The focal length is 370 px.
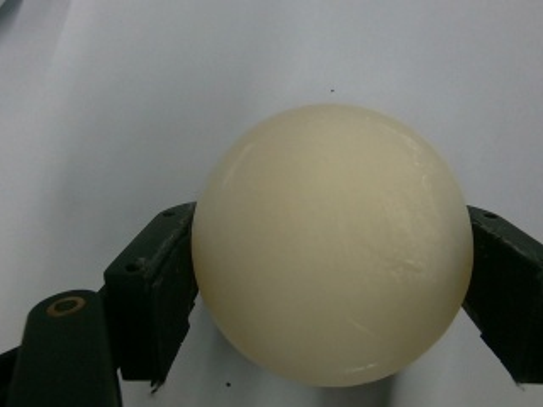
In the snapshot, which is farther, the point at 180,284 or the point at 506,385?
the point at 506,385

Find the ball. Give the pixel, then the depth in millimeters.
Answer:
[331,246], 73 millimeters

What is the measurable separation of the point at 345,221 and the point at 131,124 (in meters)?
0.081

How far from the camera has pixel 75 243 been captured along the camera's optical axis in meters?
0.118

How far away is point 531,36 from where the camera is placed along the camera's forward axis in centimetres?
11.5

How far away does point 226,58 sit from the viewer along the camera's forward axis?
0.120 m

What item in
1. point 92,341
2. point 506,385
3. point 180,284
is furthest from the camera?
point 506,385

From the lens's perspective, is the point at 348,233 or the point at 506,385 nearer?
the point at 348,233

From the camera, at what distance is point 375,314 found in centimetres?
7.3

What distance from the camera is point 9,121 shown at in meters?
0.123

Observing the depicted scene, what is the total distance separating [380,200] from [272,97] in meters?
0.060

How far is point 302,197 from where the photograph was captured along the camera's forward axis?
2.91 inches

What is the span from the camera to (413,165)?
2.96 inches

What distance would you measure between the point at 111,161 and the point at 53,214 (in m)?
0.024

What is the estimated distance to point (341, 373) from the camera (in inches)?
2.89

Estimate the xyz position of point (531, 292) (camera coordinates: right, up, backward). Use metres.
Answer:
(0.048, -0.017, -0.065)

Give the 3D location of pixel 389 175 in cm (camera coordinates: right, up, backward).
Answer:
(2.4, 0.6, -7.4)

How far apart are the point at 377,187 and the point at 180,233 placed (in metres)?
0.043
